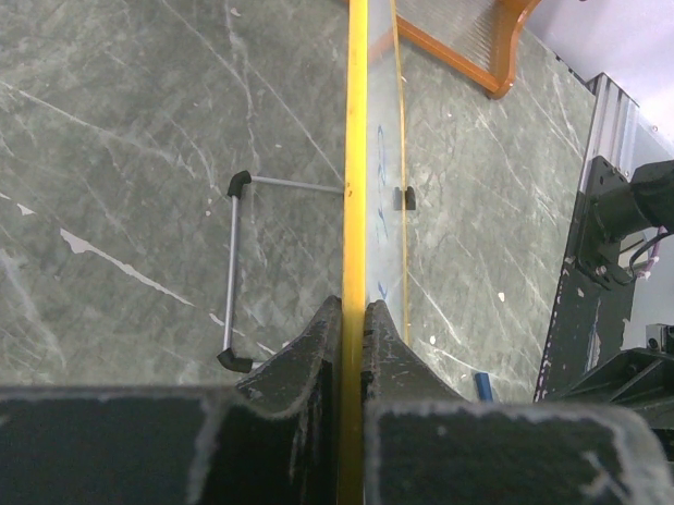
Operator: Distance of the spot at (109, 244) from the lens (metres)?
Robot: 0.342 metres
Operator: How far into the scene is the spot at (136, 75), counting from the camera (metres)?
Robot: 0.388 metres
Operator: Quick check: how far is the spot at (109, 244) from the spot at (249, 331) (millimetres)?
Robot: 116 millimetres
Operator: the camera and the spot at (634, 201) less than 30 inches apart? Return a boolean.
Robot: true
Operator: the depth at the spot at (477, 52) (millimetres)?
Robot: 592 millimetres
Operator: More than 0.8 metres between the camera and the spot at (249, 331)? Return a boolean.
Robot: false
